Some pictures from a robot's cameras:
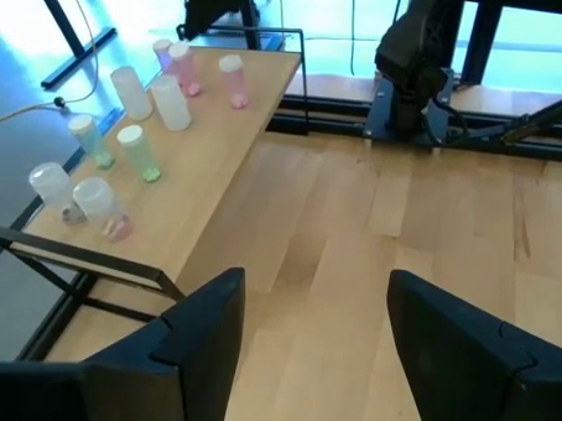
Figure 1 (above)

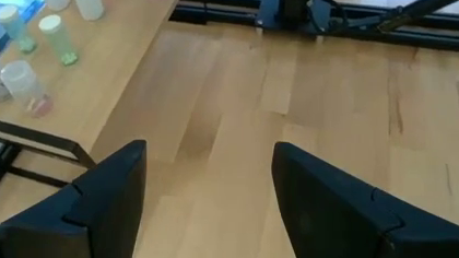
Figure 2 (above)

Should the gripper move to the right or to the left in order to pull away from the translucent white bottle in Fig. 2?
right

